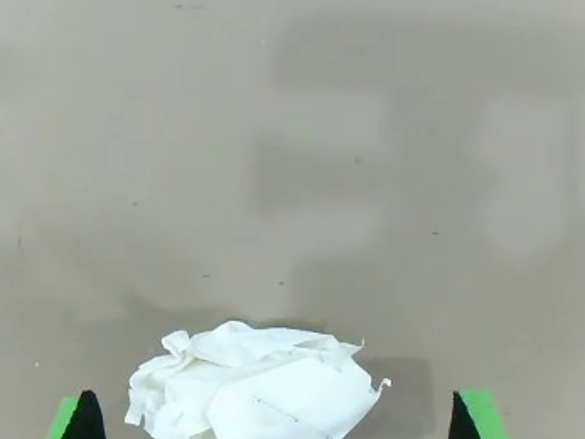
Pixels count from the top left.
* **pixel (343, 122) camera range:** 5.9 in
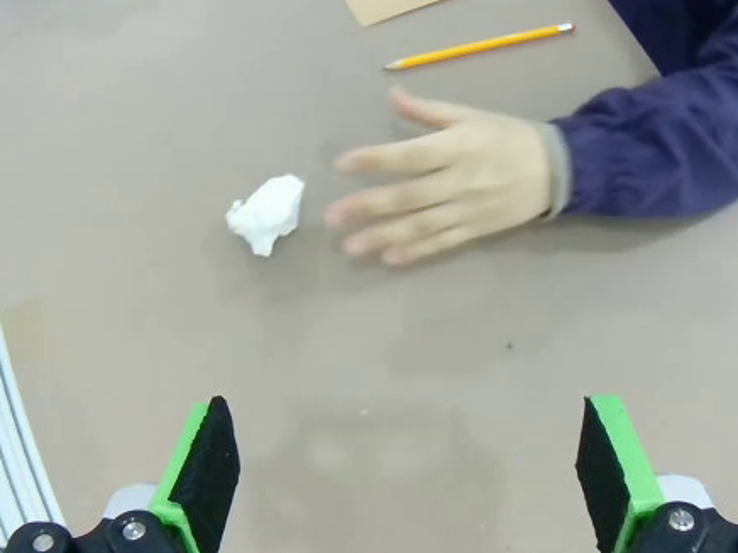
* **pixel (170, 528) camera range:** 4.0 in
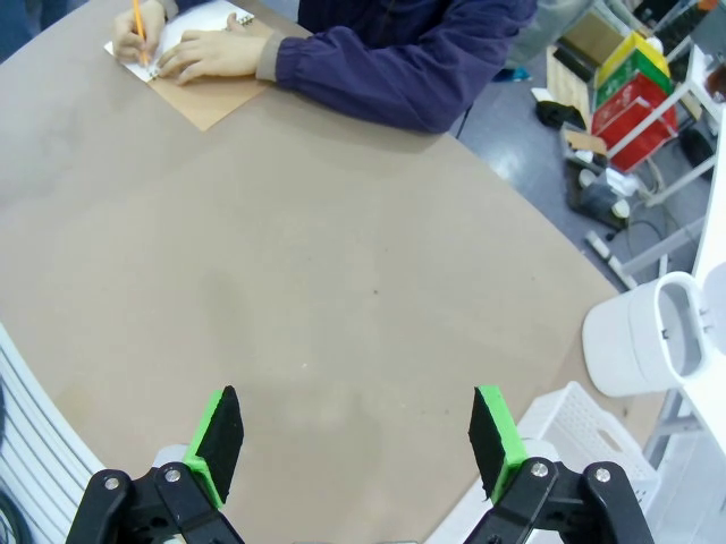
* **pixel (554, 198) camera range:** 66.9 in
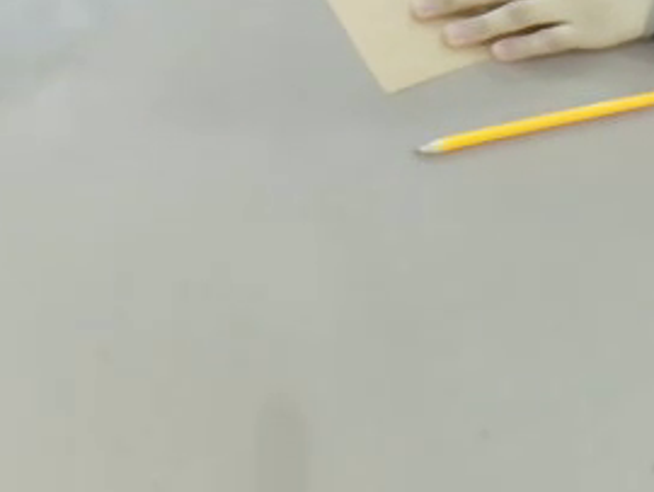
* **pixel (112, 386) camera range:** 17.4 in
